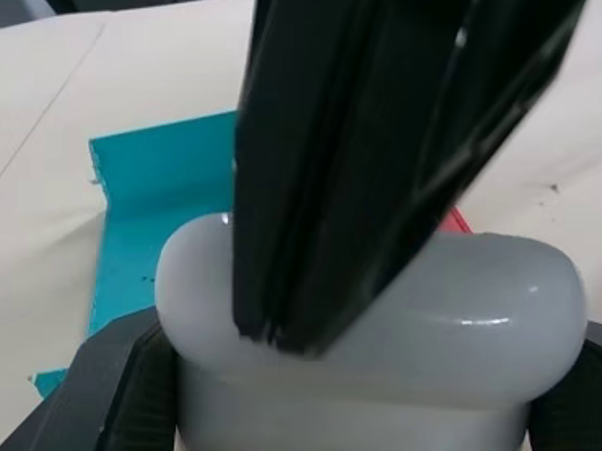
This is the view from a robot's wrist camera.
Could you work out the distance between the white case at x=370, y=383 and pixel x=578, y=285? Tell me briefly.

The distance separating the white case at x=370, y=383 and pixel x=578, y=285 is roughly 2.7cm.

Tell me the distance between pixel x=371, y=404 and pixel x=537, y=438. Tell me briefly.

The estimated distance from pixel x=537, y=438 to pixel x=371, y=404 is 2.8cm.

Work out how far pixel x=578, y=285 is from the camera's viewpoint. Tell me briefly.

In this image, the depth of pixel x=578, y=285 is roughly 7.4cm.

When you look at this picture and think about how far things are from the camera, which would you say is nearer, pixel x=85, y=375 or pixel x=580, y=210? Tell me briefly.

Of pixel x=580, y=210 and pixel x=85, y=375, the one nearer the lens is pixel x=85, y=375.

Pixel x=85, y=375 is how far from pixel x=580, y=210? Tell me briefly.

The 3D distance between pixel x=580, y=210 and pixel x=85, y=375 comes to 25.6cm.

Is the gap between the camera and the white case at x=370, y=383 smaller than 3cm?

No.

